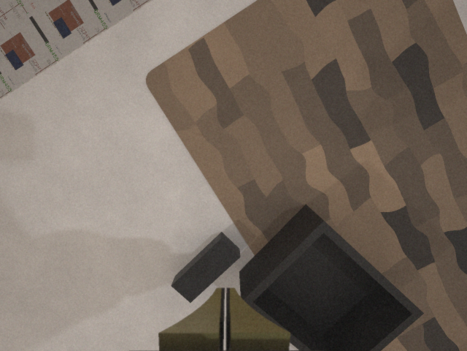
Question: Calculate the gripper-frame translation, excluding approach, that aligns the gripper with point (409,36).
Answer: 0.168 m to the right and 0.183 m up, roughly.

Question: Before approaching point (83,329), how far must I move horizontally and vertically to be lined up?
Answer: Shift it 0.160 m to the left and 0.119 m down.

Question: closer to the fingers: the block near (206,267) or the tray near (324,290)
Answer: I'd say the block.

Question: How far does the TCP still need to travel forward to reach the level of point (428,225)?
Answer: About 0.104 m.

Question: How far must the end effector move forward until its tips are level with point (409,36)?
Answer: 0.107 m ahead.

